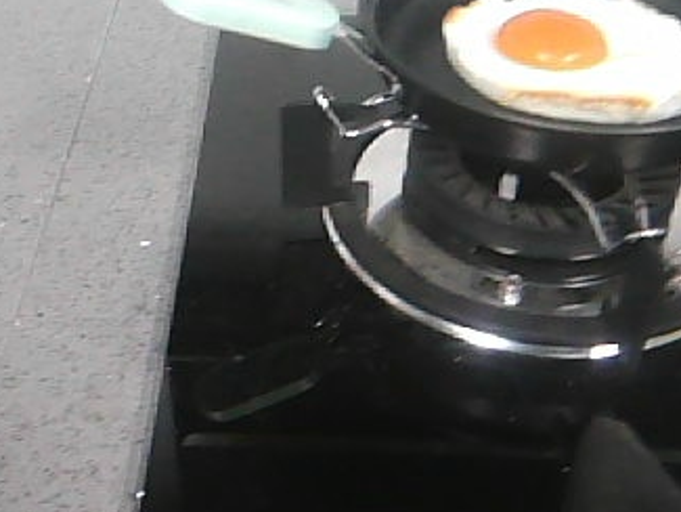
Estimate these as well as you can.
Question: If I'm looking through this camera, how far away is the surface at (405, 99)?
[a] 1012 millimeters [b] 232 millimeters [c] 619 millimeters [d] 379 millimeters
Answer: d

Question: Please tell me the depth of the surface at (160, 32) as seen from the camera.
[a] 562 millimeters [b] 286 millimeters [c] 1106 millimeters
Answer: a

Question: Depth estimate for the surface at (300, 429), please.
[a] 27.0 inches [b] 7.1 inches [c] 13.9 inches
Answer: c

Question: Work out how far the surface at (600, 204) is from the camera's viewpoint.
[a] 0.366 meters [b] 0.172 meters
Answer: a

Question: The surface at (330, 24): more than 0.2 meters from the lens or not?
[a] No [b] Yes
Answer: b

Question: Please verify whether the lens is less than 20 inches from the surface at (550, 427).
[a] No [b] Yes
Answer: b

